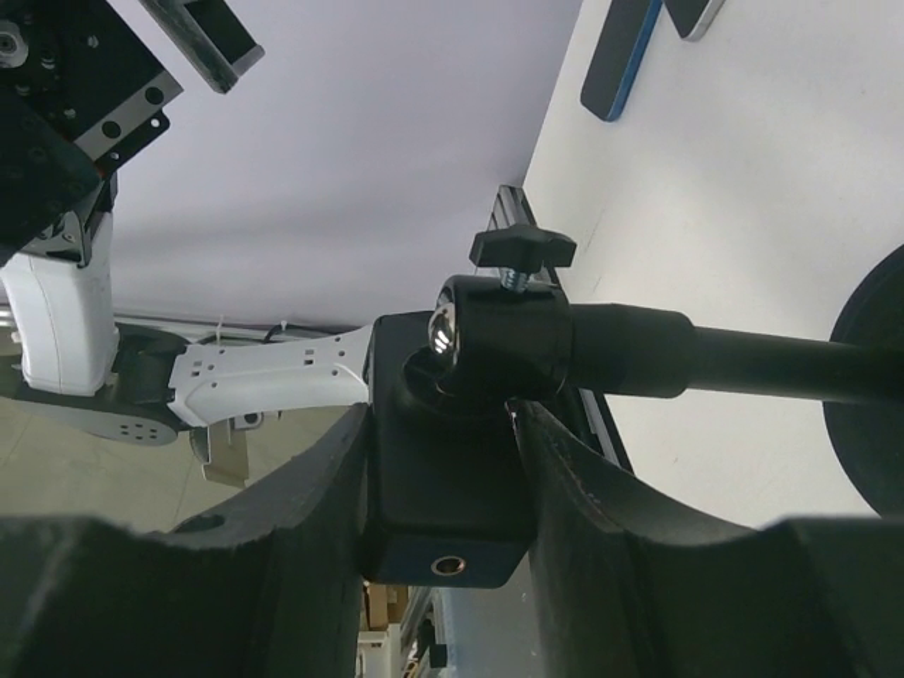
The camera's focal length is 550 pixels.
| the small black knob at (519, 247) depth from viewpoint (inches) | 4.4 |
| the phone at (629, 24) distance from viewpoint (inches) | 16.0 |
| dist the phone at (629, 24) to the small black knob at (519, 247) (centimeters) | 38.5 |
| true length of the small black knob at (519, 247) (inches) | 0.9 |
